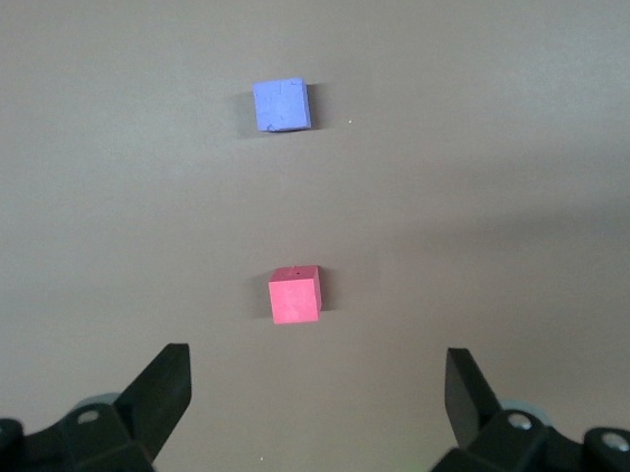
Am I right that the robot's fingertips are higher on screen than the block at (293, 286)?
No.
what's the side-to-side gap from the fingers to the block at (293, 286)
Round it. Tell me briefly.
About 6 centimeters left.
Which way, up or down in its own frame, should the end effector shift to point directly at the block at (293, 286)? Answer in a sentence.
Move down.
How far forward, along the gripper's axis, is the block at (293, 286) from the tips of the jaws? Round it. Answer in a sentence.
That'd be 39 centimeters.
